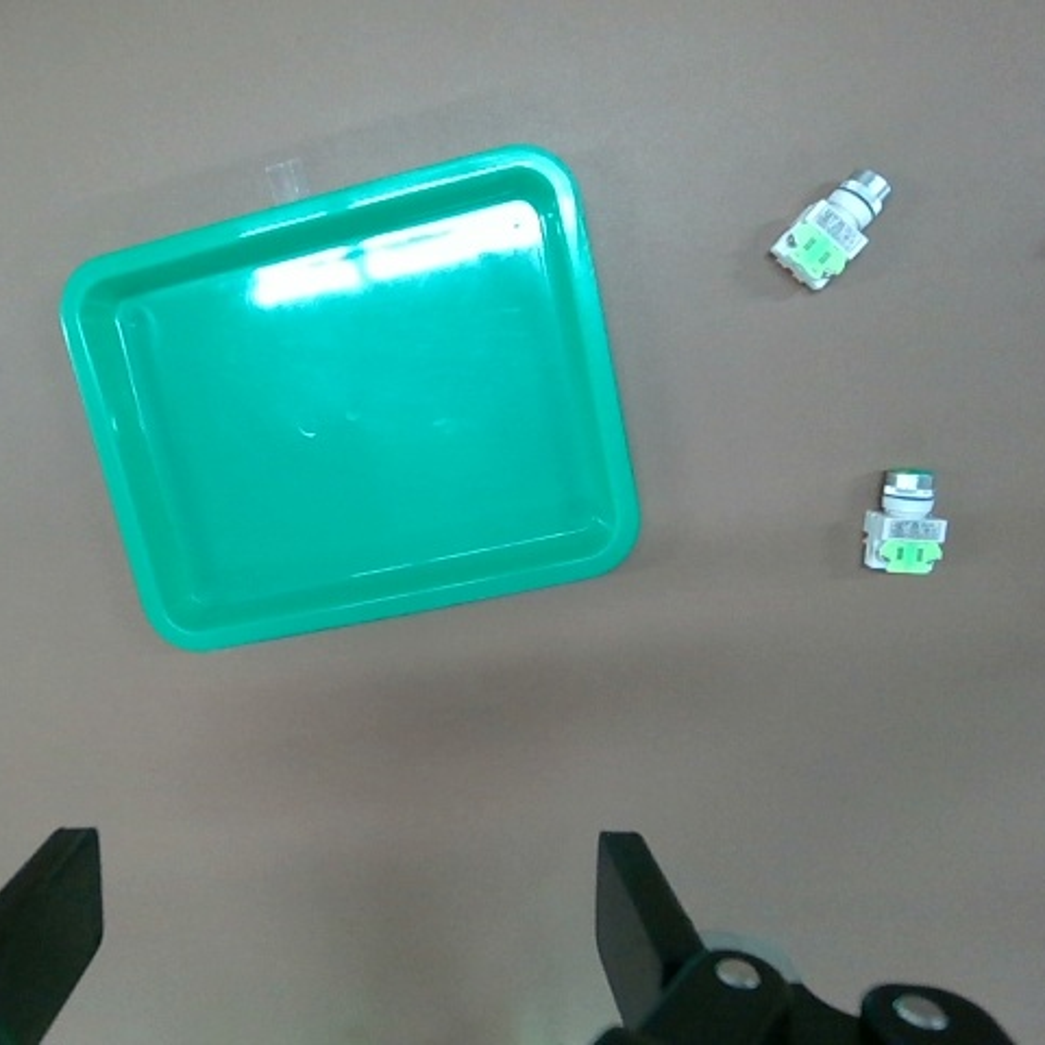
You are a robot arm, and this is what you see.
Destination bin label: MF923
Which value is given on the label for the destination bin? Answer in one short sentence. The destination bin label is MF923.
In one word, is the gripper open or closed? Open
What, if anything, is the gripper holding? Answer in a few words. Nothing at all
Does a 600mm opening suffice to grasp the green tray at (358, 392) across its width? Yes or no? Yes
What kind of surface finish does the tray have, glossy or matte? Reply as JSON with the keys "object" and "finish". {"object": "tray", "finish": "glossy"}
